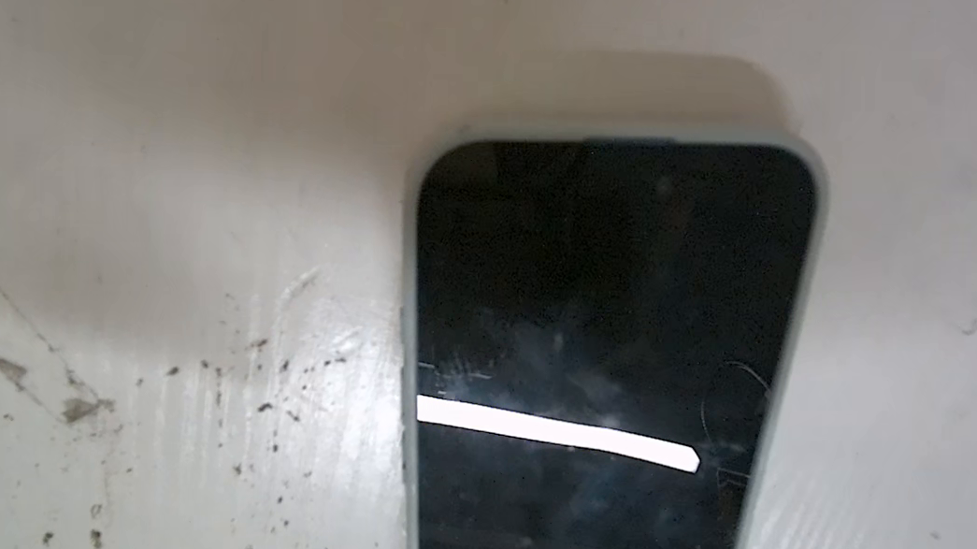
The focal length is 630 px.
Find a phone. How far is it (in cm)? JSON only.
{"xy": [609, 264], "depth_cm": 11.6}
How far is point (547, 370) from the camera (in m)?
0.12
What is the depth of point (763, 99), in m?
0.11
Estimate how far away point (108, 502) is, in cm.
13.7
